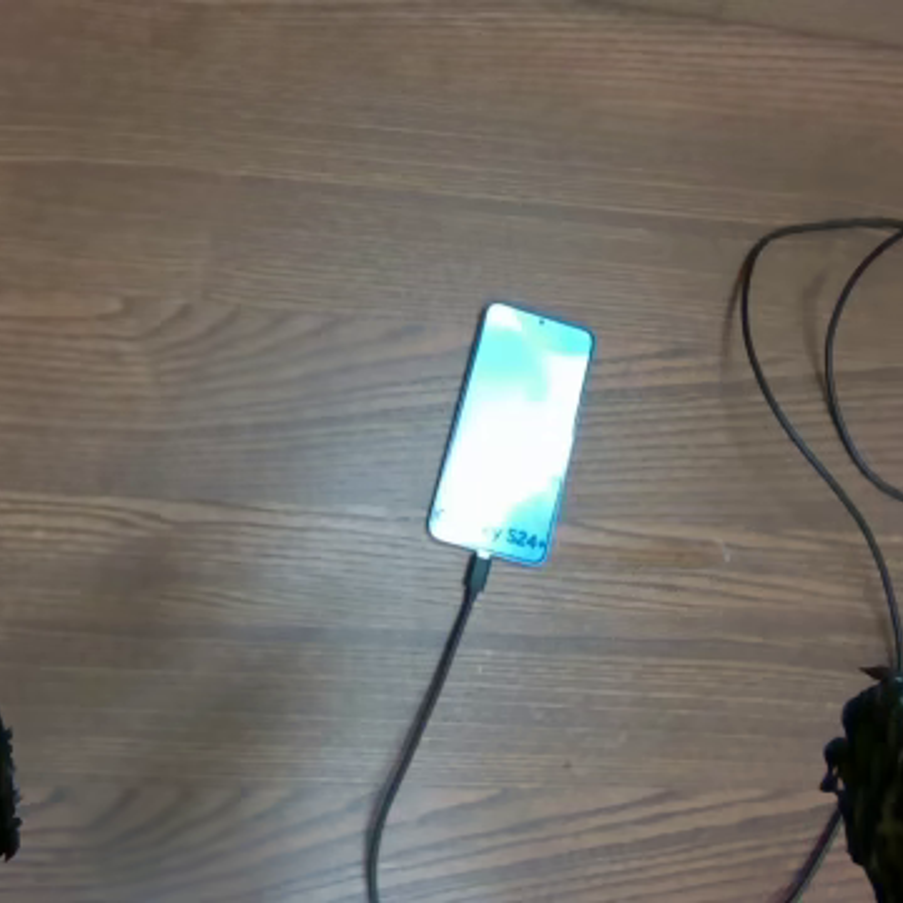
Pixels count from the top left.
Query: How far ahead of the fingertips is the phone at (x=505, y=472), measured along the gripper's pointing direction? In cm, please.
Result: Roughly 38.0 centimeters
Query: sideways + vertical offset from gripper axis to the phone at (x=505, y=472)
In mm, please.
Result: Right 63 millimeters and down 163 millimeters
